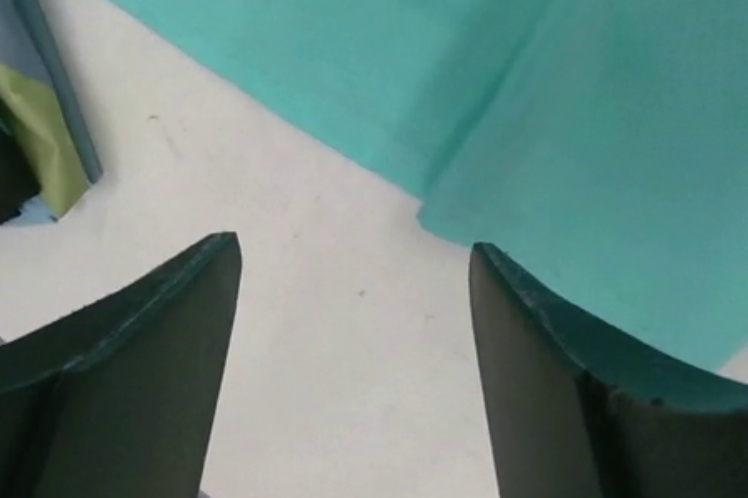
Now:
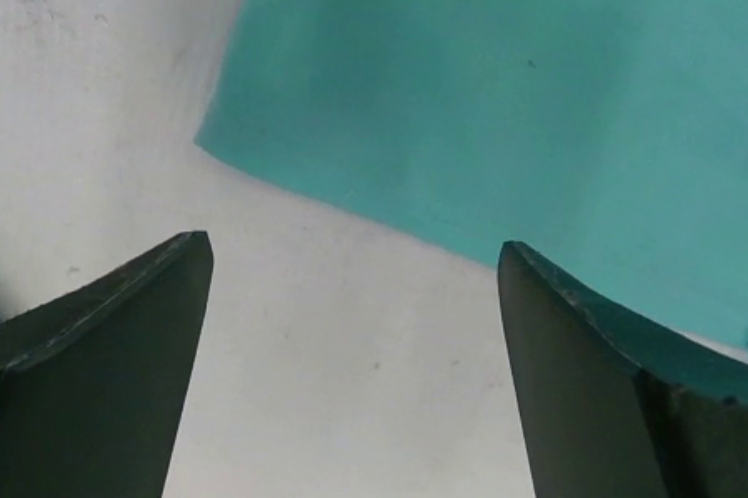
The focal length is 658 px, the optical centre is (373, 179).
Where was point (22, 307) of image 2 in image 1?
[106, 132]
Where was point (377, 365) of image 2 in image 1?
[361, 289]
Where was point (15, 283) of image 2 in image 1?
[107, 111]
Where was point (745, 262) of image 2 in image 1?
[728, 320]
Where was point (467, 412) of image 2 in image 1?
[427, 366]
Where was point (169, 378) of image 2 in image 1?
on the gripper
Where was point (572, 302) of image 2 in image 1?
on the gripper
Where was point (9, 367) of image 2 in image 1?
on the gripper
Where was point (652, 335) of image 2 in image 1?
on the gripper
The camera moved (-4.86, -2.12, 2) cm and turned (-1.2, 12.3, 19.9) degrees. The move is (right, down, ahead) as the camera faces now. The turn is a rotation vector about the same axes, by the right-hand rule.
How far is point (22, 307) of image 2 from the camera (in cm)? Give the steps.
In image 1: (106, 132)
Lens distortion: small
Without the rotation = (106, 132) rotated by (1.2, -12.3, -19.9) degrees = (-77, 243)
Shift in x = -77 - 22 = -99 px
Pixels from centre = -77 - 373 = -450 px
Depth = (focal length * move right - pixels from centre * move ahead) / shift = (658 * (-4.86) - (-450) * 2) / (-99) = (-3197.88 - (-900)) / (-99) = -2297.88 / (-99) = 23.2 cm
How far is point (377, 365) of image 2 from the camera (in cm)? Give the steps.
In image 1: (361, 289)
Lens distortion: small
Without the rotation = (361, 289) rotated by (1.2, -12.3, -19.9) degrees = (257, 299)
Shift in x = 257 - 377 = -120 px
Pixels from centre = 257 - 373 = -116 px
Depth = (focal length * move right - pixels from centre * move ahead) / shift = (658 * (-4.86) - (-116) * 2) / (-120) = (-3197.88 - (-232)) / (-120) = -2965.88 / (-120) = 24.7 cm
